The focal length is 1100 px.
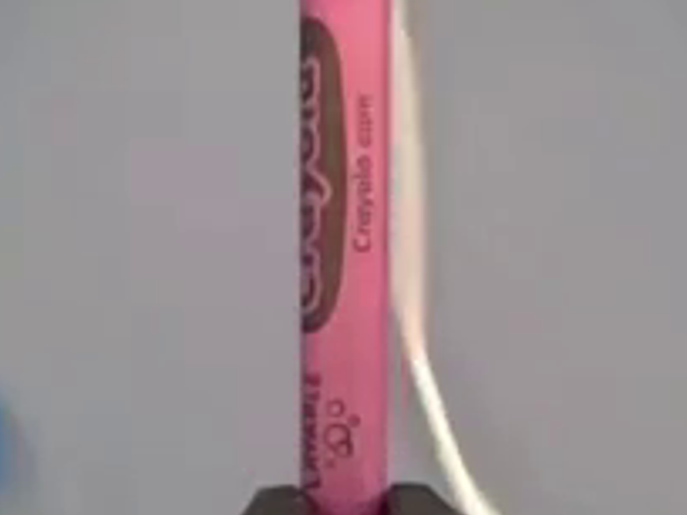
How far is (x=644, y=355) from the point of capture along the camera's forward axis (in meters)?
0.256

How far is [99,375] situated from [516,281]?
0.317 feet

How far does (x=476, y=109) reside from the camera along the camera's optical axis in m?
0.267

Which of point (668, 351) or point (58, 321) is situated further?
point (668, 351)

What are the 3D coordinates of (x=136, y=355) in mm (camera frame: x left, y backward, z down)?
(45, -234, 21)

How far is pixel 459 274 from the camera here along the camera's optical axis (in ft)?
0.832

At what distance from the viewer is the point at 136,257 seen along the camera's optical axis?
0.790 feet

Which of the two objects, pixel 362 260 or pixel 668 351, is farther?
pixel 668 351

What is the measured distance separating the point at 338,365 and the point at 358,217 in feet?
0.044

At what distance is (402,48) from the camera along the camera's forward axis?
26.8cm

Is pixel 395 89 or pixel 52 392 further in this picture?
pixel 395 89

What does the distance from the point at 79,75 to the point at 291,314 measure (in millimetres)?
74

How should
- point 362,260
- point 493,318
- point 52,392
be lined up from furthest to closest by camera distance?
point 493,318, point 52,392, point 362,260

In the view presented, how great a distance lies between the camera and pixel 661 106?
27.7cm

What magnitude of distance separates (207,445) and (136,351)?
0.026m

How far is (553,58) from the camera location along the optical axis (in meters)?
0.275

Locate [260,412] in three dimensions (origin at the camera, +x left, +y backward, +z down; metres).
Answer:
(0.018, -0.235, 0.034)

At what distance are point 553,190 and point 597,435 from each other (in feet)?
0.191

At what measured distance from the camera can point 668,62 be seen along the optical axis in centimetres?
28.1

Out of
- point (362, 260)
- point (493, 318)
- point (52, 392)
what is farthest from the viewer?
point (493, 318)

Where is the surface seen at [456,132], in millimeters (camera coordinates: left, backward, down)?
(-25, -264, -28)

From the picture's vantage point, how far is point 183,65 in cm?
25.7

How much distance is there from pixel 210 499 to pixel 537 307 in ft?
0.283
